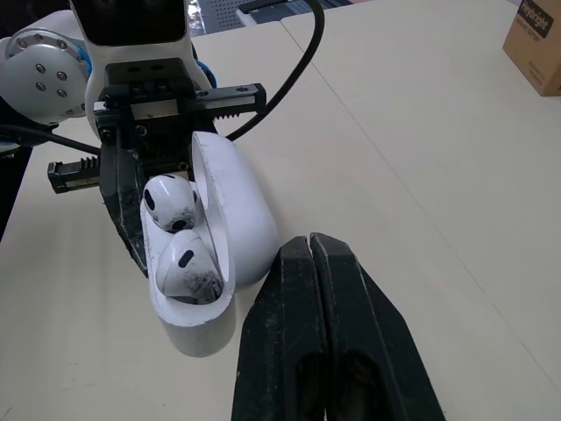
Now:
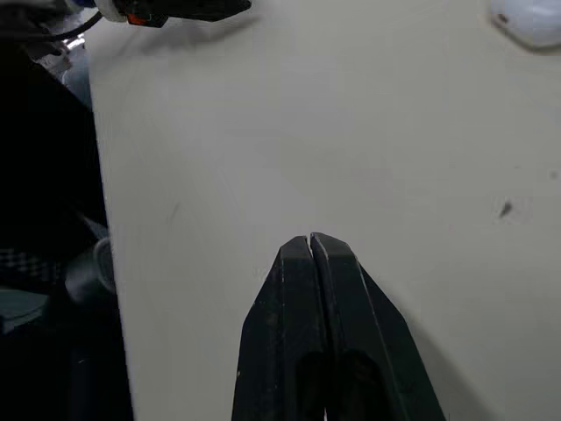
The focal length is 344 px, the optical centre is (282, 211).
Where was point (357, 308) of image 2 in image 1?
on the gripper
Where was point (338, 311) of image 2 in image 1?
on the gripper
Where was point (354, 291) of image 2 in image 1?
on the gripper
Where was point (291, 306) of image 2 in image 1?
on the gripper
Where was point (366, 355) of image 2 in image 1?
on the gripper
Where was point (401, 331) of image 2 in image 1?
on the gripper
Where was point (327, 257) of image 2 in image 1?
on the gripper
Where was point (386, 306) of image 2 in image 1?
on the gripper
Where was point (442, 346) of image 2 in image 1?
out of view
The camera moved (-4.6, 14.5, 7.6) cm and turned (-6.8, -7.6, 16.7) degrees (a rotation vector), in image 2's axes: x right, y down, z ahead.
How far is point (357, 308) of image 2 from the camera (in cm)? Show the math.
In image 1: it moves with the camera, so can't triangulate
Estimated depth: about 6.5 cm
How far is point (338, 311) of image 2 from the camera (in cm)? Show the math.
In image 1: it moves with the camera, so can't triangulate
Estimated depth: about 6.4 cm
